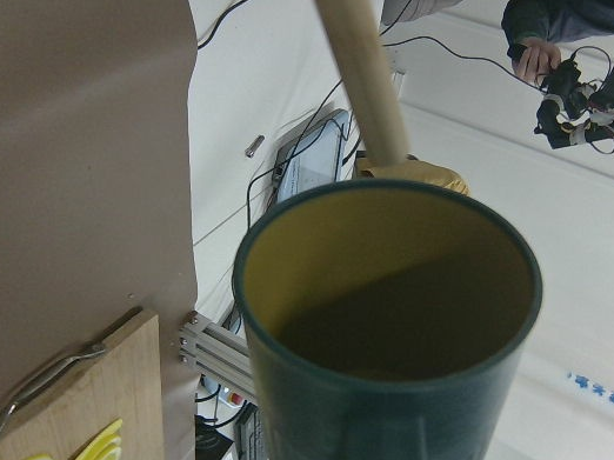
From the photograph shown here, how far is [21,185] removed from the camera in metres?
0.364

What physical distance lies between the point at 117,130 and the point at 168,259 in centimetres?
16.9

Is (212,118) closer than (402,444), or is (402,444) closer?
(402,444)

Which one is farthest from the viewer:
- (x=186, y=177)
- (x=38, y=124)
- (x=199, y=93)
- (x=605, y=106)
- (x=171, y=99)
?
(x=605, y=106)

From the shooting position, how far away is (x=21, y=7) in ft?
1.034

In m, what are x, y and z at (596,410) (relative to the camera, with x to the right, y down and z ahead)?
(1.255, 0.780, 2.304)

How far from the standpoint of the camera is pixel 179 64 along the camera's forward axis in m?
0.449

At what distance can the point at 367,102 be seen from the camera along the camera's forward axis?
11.6 cm

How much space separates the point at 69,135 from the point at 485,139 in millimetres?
2227

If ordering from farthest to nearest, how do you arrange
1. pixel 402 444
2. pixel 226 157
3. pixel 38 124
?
pixel 226 157 > pixel 38 124 > pixel 402 444

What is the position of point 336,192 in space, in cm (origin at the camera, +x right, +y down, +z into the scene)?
(0.9, -1.2, 17.1)

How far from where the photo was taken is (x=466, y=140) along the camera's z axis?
7.927ft

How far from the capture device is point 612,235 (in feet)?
7.461

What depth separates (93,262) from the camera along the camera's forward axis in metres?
0.457

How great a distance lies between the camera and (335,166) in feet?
3.512

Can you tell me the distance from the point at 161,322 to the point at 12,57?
0.327m

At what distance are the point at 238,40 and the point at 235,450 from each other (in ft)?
2.994

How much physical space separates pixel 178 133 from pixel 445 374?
363 millimetres

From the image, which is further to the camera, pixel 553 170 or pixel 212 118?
pixel 553 170

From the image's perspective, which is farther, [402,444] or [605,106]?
[605,106]

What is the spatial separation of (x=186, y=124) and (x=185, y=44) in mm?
72

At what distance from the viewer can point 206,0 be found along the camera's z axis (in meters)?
0.606

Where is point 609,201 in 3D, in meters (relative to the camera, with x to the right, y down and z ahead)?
(1.257, -0.118, 2.221)
